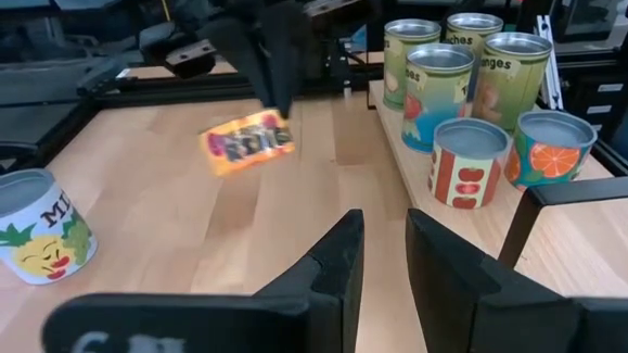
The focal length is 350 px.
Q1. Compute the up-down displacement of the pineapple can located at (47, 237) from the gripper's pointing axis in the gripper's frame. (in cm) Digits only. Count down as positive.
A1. +10.6

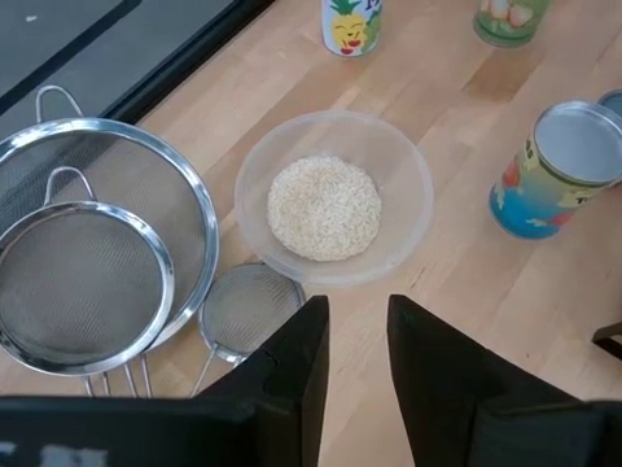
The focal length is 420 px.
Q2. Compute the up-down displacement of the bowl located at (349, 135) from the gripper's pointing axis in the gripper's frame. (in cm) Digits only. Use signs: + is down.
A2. -1.3

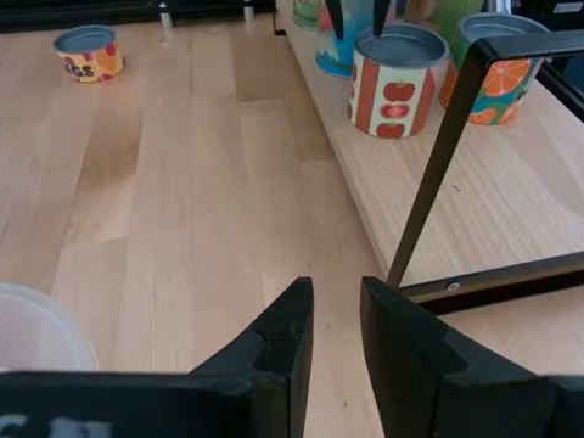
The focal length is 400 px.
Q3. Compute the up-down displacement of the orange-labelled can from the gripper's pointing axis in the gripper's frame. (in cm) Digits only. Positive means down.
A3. -8.9

